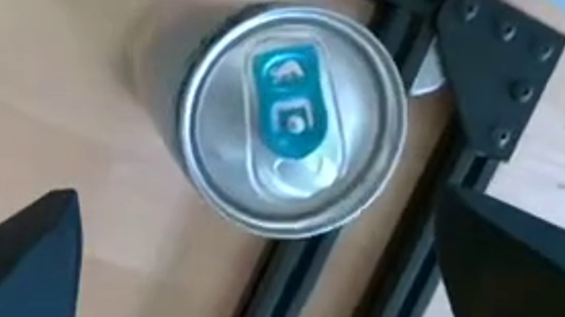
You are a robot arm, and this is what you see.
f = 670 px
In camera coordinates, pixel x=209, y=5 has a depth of 10.5 in.
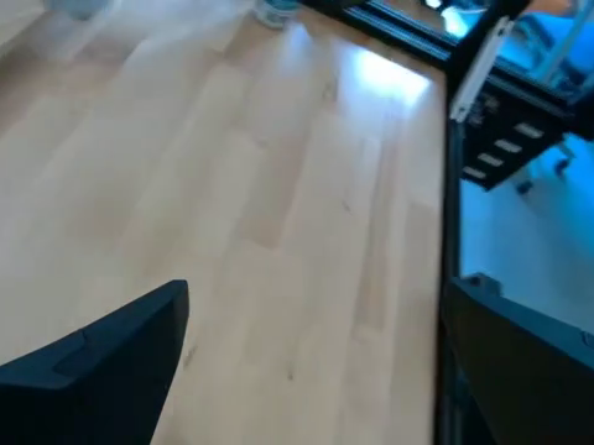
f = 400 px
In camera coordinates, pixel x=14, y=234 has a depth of 12.7 in.
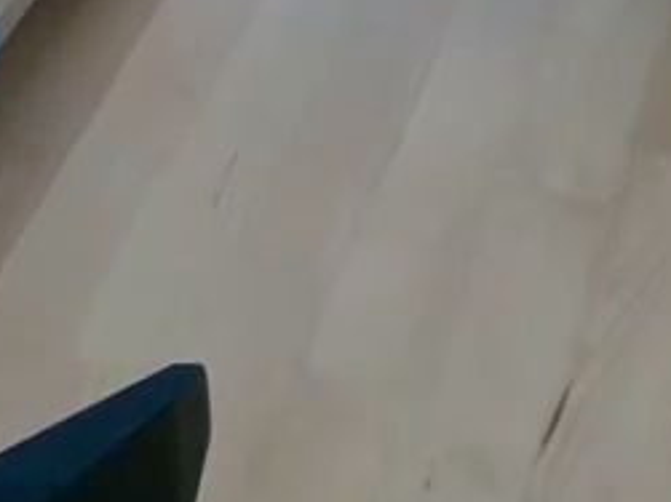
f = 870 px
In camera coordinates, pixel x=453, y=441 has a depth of 12.5 in.
